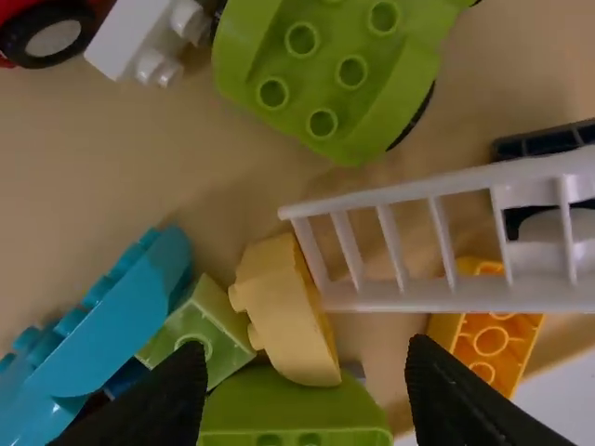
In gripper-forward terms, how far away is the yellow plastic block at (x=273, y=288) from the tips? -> 1 inch
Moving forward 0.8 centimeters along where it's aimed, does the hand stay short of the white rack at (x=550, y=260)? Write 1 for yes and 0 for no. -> 1
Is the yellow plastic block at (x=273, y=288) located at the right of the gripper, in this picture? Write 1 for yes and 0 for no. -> 0
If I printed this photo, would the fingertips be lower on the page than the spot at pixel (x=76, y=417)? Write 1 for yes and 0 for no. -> 0
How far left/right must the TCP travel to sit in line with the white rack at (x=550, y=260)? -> right by 3 inches
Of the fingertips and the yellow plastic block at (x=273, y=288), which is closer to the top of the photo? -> the yellow plastic block at (x=273, y=288)
